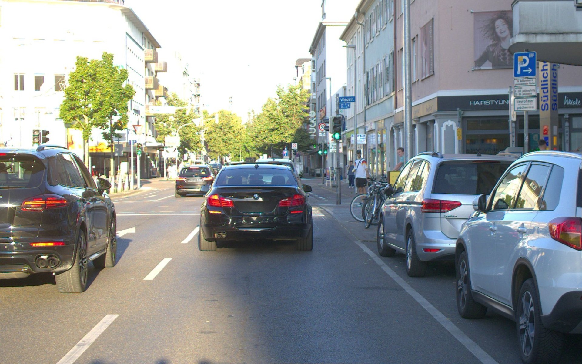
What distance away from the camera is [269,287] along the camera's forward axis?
1267 cm

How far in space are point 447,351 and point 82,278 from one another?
472 cm

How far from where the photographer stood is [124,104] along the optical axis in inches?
2483

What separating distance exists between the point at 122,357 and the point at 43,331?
4.91 feet

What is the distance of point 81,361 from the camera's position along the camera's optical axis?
311 inches

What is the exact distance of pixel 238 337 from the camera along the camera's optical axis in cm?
902

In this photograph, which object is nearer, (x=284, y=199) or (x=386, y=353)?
(x=386, y=353)

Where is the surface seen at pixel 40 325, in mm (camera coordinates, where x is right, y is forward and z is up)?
(-2302, 9634, -1350)

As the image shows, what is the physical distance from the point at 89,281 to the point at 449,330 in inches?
173

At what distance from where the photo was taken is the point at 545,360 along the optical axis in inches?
287

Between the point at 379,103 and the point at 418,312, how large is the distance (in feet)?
171

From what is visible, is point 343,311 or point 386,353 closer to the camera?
point 386,353

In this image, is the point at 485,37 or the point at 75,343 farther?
the point at 485,37

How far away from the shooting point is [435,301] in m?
11.6

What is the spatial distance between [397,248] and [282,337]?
7.00m

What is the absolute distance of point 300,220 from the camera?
16284 mm

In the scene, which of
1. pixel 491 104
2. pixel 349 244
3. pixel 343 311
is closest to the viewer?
pixel 343 311

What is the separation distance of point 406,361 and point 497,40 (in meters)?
31.0

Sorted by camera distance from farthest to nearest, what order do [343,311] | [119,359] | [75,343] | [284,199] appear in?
[284,199], [343,311], [75,343], [119,359]

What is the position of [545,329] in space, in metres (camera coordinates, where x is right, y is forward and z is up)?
(1.78, 7.22, -1.04)

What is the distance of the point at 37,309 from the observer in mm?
10672

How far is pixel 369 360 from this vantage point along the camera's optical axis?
8.11m

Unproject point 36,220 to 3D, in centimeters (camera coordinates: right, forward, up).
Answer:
(-265, 1091, -44)
